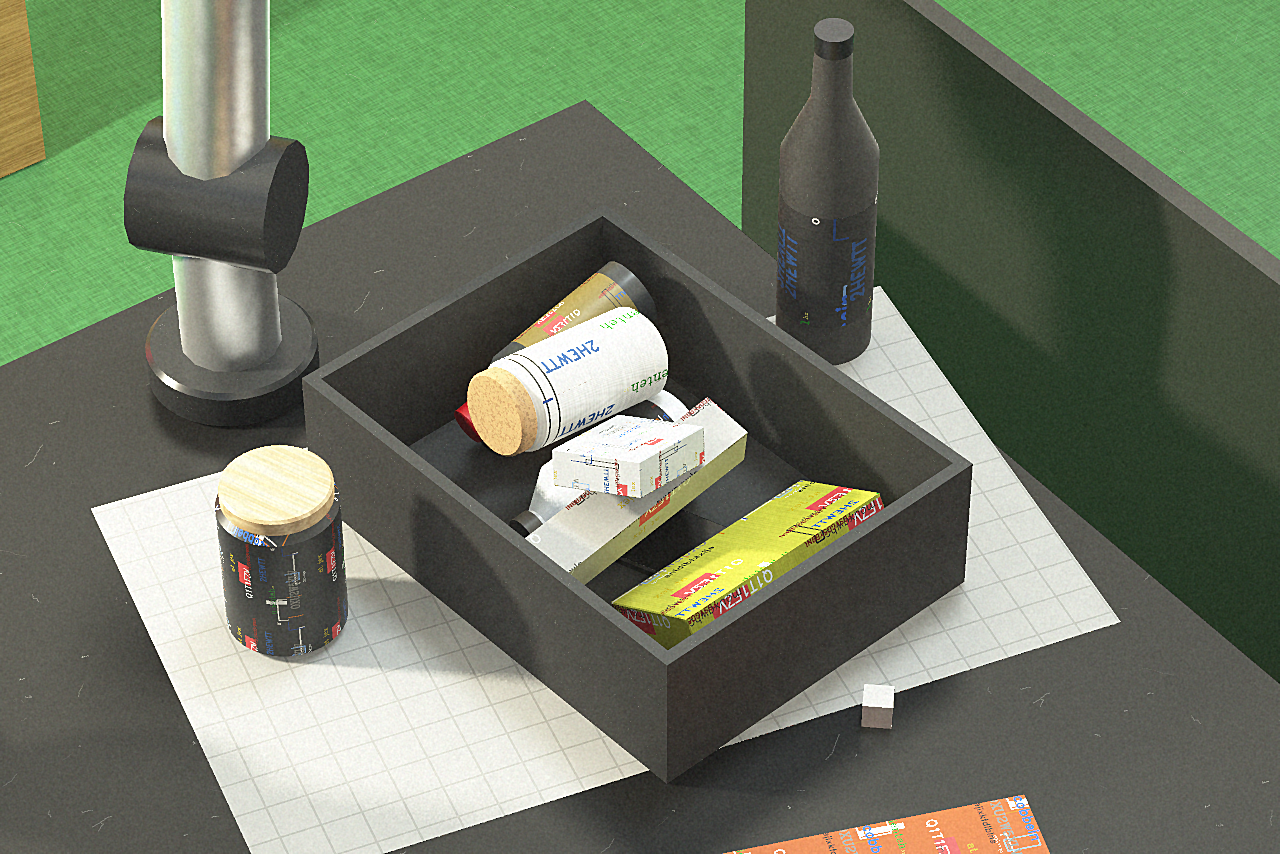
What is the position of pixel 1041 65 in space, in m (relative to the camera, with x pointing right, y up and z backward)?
(0.449, 0.404, -4.500)

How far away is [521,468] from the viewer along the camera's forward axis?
10.097 ft

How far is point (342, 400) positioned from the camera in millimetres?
2961

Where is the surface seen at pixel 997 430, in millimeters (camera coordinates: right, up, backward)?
(306, -3, -3445)

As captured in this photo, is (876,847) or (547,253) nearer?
(876,847)

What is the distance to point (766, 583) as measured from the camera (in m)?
2.885

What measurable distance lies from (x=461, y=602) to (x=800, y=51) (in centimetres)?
72.5

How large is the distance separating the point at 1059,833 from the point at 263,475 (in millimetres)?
618

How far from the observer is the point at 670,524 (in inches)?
118.89

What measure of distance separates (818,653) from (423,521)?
0.304 metres

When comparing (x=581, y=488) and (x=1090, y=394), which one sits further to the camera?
(x=1090, y=394)

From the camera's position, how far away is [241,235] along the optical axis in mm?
2995

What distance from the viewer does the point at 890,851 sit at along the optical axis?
9.064 feet

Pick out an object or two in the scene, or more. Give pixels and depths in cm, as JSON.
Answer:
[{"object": "block", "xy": [877, 706], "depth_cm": 286.7}]

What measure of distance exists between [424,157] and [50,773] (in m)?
1.634

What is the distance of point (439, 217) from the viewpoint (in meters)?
3.305

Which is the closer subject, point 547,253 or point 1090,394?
point 547,253

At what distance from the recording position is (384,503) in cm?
297.2
